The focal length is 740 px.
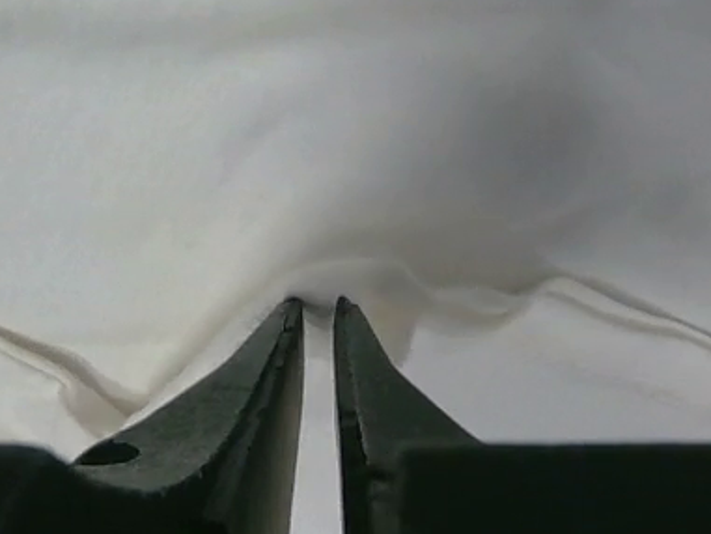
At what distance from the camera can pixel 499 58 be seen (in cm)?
15.3

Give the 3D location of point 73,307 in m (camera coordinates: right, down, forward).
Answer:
(-0.073, 0.010, 0.191)

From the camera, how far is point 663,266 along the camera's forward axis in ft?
0.61

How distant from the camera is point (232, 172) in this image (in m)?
0.17

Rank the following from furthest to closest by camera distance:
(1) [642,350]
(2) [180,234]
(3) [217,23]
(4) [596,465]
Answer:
(1) [642,350], (2) [180,234], (3) [217,23], (4) [596,465]

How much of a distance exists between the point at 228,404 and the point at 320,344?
109 millimetres

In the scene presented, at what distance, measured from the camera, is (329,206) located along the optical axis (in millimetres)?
174

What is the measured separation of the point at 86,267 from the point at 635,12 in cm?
14.0

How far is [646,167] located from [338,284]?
79 mm

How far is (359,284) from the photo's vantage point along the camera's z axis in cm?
18.8

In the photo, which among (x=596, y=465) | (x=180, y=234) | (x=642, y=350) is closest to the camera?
(x=596, y=465)

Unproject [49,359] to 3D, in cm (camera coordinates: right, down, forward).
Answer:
(-8.4, 2.5, 20.1)

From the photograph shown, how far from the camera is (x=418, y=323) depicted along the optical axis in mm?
196

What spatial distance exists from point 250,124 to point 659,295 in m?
0.11

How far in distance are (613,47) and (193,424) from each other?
118 millimetres

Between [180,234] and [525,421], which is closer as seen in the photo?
[180,234]

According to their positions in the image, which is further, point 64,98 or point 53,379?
point 53,379

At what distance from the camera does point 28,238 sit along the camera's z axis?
17.8cm

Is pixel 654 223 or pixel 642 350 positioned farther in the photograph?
pixel 642 350

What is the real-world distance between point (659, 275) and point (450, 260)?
5.4 cm

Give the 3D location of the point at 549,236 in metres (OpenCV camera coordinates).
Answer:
(0.047, -0.008, 0.180)

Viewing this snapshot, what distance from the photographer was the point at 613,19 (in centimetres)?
14.8

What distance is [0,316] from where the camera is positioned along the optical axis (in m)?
0.19
